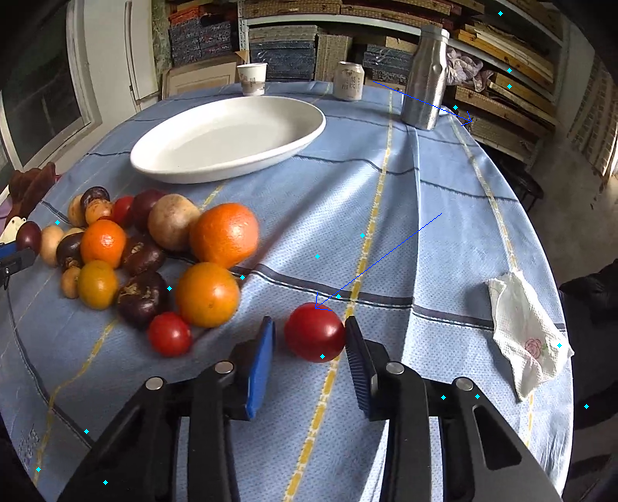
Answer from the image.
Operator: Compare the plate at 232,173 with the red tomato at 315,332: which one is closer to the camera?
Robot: the red tomato
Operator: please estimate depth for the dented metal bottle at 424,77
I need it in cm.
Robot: 27.6 cm
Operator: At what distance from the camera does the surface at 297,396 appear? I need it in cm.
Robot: 11.0 cm
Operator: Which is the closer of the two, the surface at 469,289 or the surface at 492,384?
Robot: the surface at 492,384
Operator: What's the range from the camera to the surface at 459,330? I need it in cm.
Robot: 13.2 cm
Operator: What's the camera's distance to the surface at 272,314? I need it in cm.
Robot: 14.0 cm
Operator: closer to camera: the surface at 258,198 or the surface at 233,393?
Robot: the surface at 233,393
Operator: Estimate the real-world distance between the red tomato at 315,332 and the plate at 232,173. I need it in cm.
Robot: 16.1 cm
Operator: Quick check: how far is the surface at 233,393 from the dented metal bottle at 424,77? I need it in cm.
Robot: 46.9 cm
